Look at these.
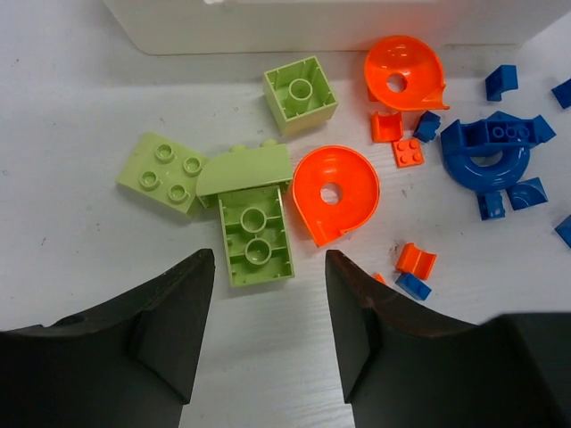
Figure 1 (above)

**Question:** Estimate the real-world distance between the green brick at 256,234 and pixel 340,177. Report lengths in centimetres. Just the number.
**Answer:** 5.8

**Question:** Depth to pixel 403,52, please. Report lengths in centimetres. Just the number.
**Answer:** 20.5

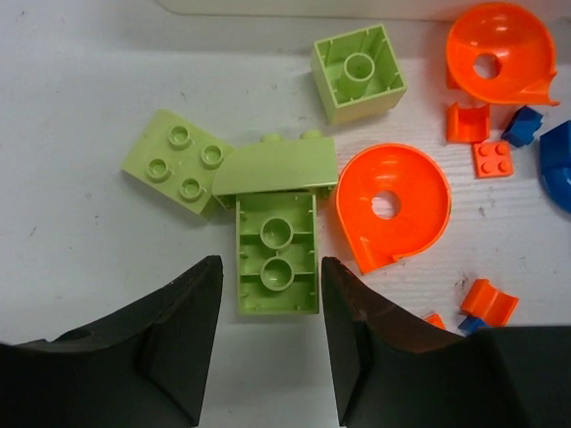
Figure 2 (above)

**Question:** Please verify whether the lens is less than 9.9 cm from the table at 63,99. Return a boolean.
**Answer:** false

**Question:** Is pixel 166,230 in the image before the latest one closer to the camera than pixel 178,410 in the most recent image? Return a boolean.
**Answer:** false

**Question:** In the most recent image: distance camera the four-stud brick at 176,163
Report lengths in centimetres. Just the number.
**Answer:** 15.9

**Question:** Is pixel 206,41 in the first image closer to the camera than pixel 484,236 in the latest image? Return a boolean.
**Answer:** false

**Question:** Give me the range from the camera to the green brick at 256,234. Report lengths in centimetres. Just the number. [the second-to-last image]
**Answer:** 17.4

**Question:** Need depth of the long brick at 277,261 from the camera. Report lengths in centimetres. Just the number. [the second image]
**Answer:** 14.7

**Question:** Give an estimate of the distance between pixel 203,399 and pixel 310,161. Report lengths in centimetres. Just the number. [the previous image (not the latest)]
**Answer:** 13.6

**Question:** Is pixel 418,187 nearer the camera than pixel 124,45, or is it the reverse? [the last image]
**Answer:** pixel 418,187

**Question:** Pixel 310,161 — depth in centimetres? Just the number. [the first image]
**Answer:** 18.7

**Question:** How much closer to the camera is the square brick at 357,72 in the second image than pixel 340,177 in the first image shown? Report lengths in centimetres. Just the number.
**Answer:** 2.6

